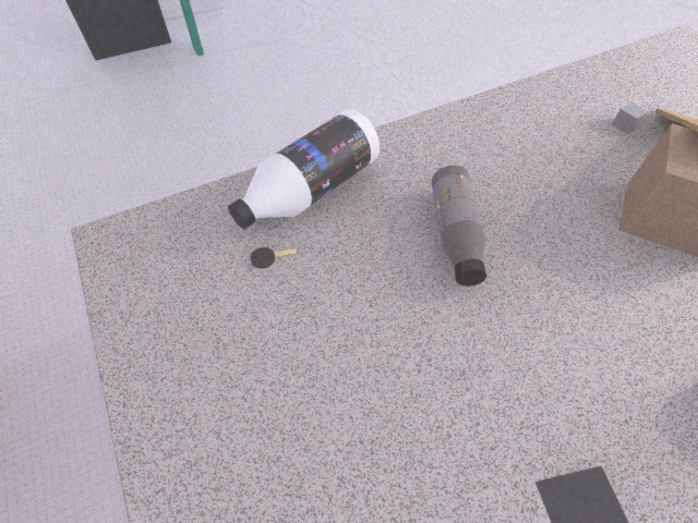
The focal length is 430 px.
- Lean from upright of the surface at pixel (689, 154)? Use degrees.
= 90
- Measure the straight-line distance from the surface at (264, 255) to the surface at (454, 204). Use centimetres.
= 20.9
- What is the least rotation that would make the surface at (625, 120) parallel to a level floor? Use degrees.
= 89
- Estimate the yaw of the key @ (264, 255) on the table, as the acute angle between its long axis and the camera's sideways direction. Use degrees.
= 21
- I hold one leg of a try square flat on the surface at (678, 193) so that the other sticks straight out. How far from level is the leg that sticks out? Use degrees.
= 0
